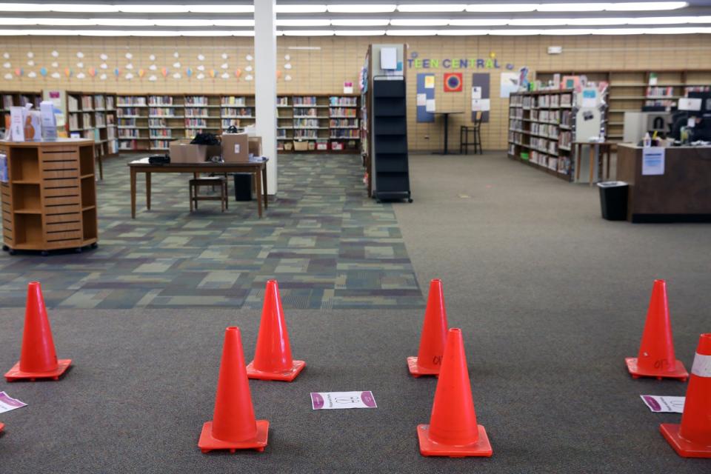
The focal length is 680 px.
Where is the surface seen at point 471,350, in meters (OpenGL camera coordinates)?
(0.62, -0.61, -3.60)

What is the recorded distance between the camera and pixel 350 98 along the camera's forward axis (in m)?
19.3

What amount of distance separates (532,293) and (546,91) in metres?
9.91

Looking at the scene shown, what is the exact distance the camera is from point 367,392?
10.0 feet

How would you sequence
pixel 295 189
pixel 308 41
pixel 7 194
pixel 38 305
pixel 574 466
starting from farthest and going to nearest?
pixel 308 41
pixel 295 189
pixel 7 194
pixel 38 305
pixel 574 466

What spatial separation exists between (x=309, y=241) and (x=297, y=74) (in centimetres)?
1387

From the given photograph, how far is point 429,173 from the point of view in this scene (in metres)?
13.5

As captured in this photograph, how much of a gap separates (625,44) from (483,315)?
17561mm

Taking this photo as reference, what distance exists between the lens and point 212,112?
19250mm

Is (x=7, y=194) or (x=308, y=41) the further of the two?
(x=308, y=41)

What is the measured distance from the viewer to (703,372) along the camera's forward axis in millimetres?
2461

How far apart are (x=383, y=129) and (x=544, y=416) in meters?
7.05

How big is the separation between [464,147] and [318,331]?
649 inches

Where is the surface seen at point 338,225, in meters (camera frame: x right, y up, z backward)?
(-0.19, 0.13, -7.59)

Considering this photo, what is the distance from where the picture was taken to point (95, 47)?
1927 centimetres

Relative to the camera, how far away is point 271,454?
2510 mm

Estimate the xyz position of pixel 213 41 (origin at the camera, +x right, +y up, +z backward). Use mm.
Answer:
(-4045, 5566, -19266)

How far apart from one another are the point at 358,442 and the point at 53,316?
2474 mm

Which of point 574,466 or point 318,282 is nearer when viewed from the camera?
point 574,466

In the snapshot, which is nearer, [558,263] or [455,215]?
[558,263]

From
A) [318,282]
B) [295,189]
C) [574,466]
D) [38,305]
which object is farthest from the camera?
[295,189]

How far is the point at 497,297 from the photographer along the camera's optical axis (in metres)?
4.63

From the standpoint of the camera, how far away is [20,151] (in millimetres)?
5887
